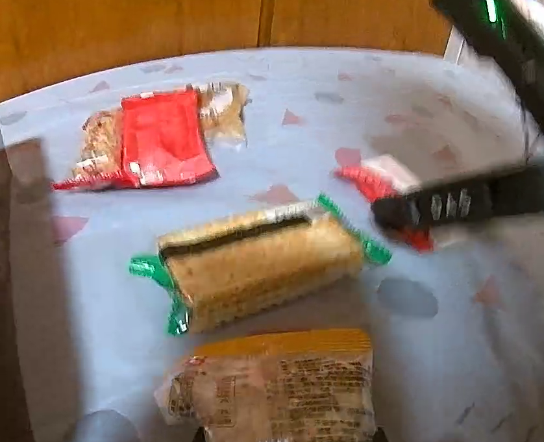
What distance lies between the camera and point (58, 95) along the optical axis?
37.5 centimetres

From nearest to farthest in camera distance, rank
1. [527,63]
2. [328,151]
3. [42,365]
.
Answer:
[527,63], [42,365], [328,151]

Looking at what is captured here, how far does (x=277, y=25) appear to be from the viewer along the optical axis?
1.770 feet

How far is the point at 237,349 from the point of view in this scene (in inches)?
4.51

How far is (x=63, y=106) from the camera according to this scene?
1.157 ft

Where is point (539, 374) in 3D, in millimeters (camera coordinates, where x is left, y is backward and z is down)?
(-132, -154, 67)

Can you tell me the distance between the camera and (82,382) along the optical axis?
136 mm

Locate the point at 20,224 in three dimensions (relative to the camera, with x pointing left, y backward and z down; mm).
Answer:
(153, -212, -8)

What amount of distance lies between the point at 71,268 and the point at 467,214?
0.183 metres

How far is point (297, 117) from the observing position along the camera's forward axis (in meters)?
0.341

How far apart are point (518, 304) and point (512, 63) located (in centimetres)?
13.7

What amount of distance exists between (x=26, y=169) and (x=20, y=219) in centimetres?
6.7

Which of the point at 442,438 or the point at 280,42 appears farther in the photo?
the point at 280,42

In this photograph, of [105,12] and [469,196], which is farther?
[105,12]

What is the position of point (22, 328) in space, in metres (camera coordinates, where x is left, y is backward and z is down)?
(0.115, -0.153, 0.041)

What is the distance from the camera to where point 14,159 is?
274 millimetres

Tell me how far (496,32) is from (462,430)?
15.6cm

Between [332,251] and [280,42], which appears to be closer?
[332,251]

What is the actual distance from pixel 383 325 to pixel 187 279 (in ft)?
0.289

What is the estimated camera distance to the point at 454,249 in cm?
22.0

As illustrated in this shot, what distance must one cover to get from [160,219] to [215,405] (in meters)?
0.138

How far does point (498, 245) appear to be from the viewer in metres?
0.231

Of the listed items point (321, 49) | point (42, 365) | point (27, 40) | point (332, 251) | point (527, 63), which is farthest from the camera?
point (321, 49)
